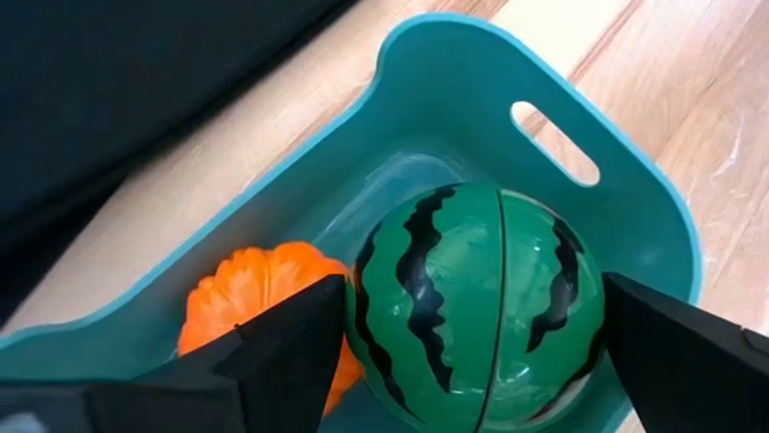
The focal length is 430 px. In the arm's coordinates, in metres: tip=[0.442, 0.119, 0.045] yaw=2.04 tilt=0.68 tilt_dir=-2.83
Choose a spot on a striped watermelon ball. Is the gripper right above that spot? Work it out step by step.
Striped watermelon ball: pixel (475, 300)
Going straight down, the gripper lands at: (470, 289)
Error right in the image ~ -0.005 m
Error up in the image ~ -0.005 m
Image right, in the arm's axes = (cos(yaw), sin(yaw)) = (cos(2.04), sin(2.04)) = (-0.452, 0.892)
Image up, in the arm's axes = (-sin(yaw), cos(yaw)) = (-0.892, -0.452)
Move = error right * image right + error up * image up = -0.005 * (-0.452, 0.892) + (-0.005) * (-0.892, -0.452) = (0.007, -0.002) m
Target = tip + move = (0.442, 0.119) + (0.007, -0.002) = (0.449, 0.117) m
Length of the move = sqrt(0.007**2 + (-0.002)**2) = 0.007 m
Lined up (within 0.02 m)? 0.007 < 0.02, so yes
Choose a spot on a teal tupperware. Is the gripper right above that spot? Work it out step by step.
Teal tupperware: pixel (429, 134)
Going straight down, the gripper lands at: (470, 289)
Error right in the image ~ -0.007 m
Error up in the image ~ 0.062 m
Image right, in the arm's axes = (cos(yaw), sin(yaw)) = (cos(2.04), sin(2.04)) = (-0.452, 0.892)
Image up, in the arm's axes = (-sin(yaw), cos(yaw)) = (-0.892, -0.452)
Move = error right * image right + error up * image up = -0.007 * (-0.452, 0.892) + 0.062 * (-0.892, -0.452) = (-0.052, -0.034) m
Target = tip + move = (0.442, 0.119) + (-0.052, -0.034) = (0.390, 0.085) m
Length of the move = sqrt((-0.052)**2 + (-0.034)**2) = 0.062 m
Lined up (within 0.02 m)? 0.062 >= 0.02, so no
